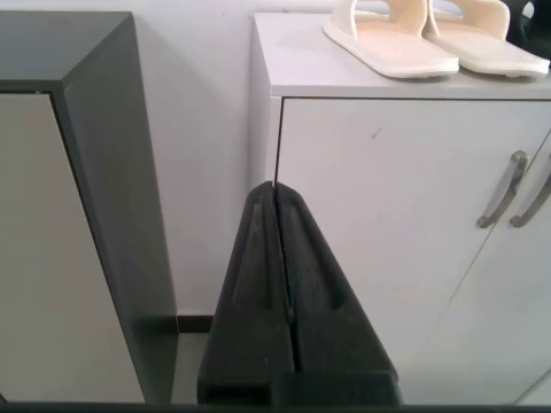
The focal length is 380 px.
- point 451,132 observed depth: 0.268 m.
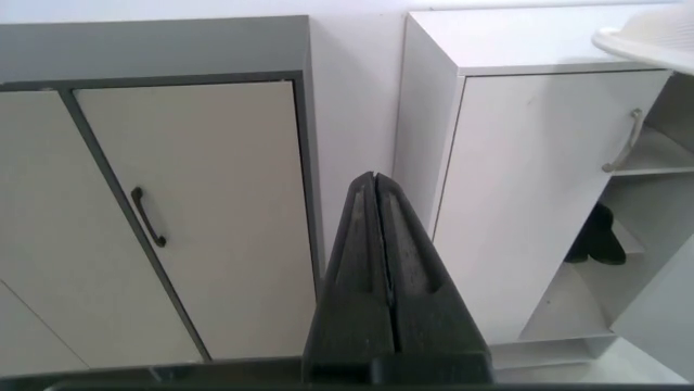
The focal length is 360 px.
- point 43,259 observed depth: 0.430 m.
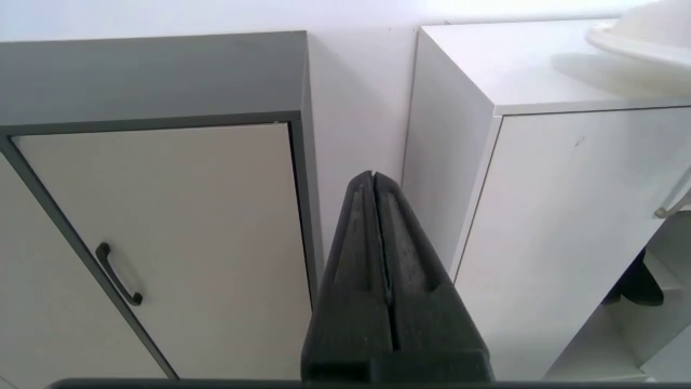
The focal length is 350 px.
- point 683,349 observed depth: 0.474 m.
